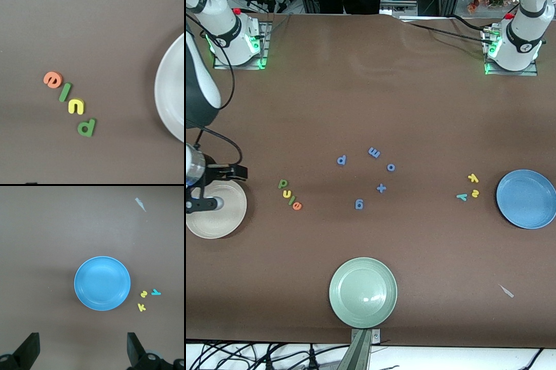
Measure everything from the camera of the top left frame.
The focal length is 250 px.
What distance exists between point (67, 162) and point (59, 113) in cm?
8.9

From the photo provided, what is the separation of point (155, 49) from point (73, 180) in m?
0.27

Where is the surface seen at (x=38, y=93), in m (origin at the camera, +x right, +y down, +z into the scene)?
(-0.082, 0.003, 0.406)

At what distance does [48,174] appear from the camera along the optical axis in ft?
1.47

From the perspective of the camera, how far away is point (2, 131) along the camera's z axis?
0.44 metres

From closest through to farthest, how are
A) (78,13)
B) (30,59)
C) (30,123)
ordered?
1. (78,13)
2. (30,59)
3. (30,123)

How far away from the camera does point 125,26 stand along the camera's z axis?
1.148ft

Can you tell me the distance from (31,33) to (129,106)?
7.15 inches

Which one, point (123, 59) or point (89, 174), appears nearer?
point (123, 59)

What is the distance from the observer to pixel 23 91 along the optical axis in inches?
16.16

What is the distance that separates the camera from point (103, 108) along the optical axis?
39.2cm

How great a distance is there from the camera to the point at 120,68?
36.8 cm

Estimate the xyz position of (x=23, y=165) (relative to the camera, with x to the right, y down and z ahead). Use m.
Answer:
(-0.119, 0.131, 0.452)

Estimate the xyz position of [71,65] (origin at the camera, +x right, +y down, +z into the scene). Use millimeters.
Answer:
(-29, -40, 382)

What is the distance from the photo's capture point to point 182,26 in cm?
33.3

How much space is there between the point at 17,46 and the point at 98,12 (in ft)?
0.44

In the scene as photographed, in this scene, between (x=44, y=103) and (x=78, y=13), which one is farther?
(x=44, y=103)

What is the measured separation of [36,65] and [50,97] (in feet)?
0.17

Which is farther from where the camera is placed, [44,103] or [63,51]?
[44,103]

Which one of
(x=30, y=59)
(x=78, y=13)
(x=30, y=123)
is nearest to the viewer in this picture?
(x=78, y=13)

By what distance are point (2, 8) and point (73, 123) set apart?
201 mm

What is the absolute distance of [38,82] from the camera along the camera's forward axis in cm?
40.1

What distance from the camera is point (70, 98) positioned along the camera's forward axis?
398mm
